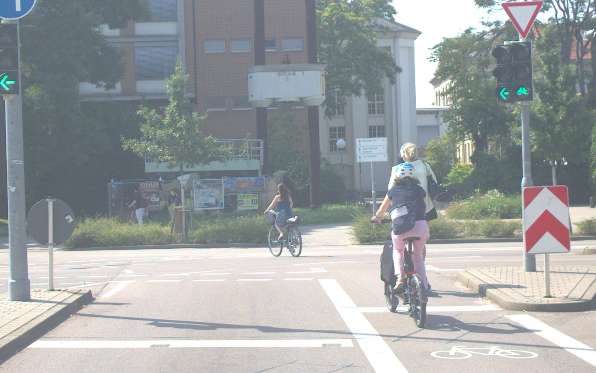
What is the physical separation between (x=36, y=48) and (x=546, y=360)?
4680cm

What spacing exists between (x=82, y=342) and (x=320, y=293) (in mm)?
5518

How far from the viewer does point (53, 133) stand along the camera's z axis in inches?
2131

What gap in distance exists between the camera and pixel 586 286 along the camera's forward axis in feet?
47.5

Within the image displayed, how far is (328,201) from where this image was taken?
194 feet

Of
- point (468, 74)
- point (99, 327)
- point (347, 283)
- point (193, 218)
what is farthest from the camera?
point (468, 74)

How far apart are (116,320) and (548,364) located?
5232 millimetres

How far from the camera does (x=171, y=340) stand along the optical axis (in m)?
11.9

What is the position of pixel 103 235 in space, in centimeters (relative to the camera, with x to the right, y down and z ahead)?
(-654, 162, 4284)

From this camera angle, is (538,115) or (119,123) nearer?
(538,115)

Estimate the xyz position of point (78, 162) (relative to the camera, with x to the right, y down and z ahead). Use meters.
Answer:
(-9.40, -1.01, 54.59)

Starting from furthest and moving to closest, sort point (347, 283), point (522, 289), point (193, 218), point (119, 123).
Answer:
point (119, 123)
point (193, 218)
point (347, 283)
point (522, 289)

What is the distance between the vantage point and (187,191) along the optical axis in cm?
4852

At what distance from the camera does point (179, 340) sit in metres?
11.9

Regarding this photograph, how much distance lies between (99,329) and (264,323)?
1764 millimetres

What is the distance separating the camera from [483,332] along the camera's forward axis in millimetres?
12569

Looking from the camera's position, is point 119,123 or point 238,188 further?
point 119,123

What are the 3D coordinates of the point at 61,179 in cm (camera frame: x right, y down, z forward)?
(-1154, -32, 6234)

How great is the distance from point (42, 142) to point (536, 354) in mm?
44925

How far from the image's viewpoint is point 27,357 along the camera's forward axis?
1081 centimetres

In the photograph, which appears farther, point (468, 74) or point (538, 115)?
point (468, 74)

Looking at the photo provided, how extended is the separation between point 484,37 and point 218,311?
60.9 metres

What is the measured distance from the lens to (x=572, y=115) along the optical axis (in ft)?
130
